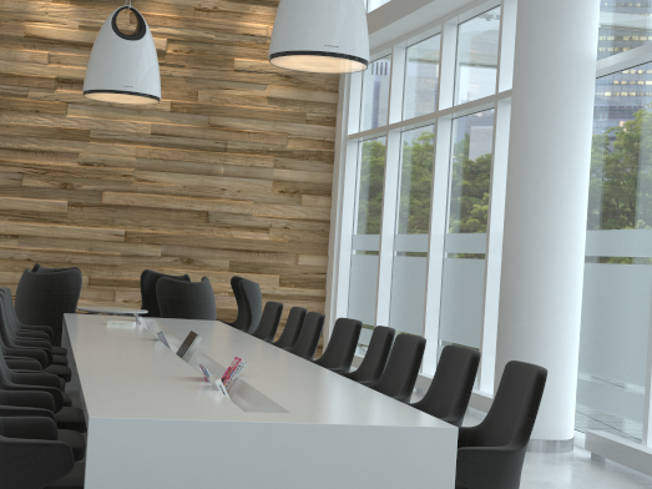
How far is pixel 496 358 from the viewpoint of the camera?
8.99 m

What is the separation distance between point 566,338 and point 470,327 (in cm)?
316

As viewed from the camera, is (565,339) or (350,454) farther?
(565,339)

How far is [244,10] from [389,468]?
39.6ft

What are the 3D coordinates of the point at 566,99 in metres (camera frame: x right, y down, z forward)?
(1.89, -1.14, 8.73)

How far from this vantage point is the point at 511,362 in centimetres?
533

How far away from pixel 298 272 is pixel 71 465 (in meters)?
11.6

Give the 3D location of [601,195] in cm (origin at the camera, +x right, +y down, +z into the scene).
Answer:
(233, -41, 938)

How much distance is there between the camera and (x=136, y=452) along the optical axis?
424cm

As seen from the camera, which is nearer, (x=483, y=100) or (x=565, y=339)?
(x=565, y=339)

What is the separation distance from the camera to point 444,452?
4551mm

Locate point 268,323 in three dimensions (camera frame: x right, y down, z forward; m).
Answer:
(-0.55, 0.76, 10.59)

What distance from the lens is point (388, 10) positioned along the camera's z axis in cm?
1343

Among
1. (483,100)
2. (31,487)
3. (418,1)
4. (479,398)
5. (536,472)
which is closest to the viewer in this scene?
(31,487)

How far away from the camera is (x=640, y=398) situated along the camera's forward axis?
855 centimetres

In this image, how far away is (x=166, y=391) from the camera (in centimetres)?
514

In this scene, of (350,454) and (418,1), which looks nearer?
(350,454)

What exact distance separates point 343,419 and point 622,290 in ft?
16.2

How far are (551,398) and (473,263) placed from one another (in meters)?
3.39

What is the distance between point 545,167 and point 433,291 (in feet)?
13.7

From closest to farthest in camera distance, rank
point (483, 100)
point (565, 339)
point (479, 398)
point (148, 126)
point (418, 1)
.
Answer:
1. point (565, 339)
2. point (479, 398)
3. point (483, 100)
4. point (418, 1)
5. point (148, 126)

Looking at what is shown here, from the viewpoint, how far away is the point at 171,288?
36.9ft

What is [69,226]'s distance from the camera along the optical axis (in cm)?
1518
